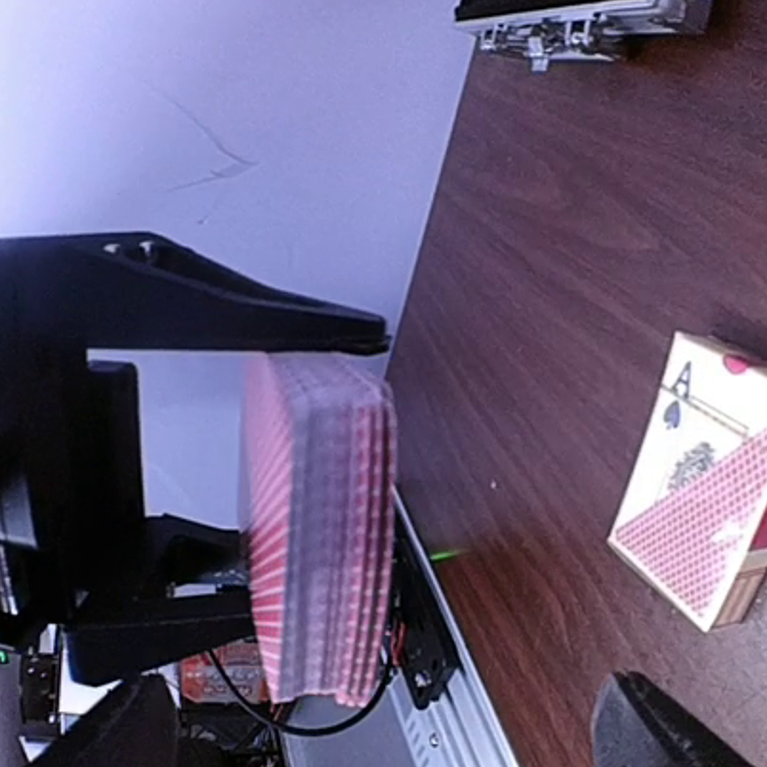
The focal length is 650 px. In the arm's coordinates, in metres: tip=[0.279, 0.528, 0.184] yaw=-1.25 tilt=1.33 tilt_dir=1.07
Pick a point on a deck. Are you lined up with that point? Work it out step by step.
Deck: at (317, 529)
Spot straight below the gripper: (384, 718)
Gap right in the picture ≈ -0.004 m
Gap up in the picture ≈ 0.031 m
Picture right, in the arm's axes = (cos(yaw), sin(yaw)) = (cos(-1.25), sin(-1.25)) = (0.315, -0.949)
Picture up, in the arm's axes = (-sin(yaw), cos(yaw)) = (0.949, 0.315)
Move = gap right × picture right + gap up × picture up = -0.004 × (0.315, -0.949) + 0.031 × (0.949, 0.315) = (0.028, 0.014) m
Goal = tip + move = (0.279, 0.528) + (0.028, 0.014) = (0.307, 0.542) m
Length of the move = √(0.028² + 0.014²) = 0.031 m
Lined up (within 0.02 m)? 0.031 ≥ 0.02, so no
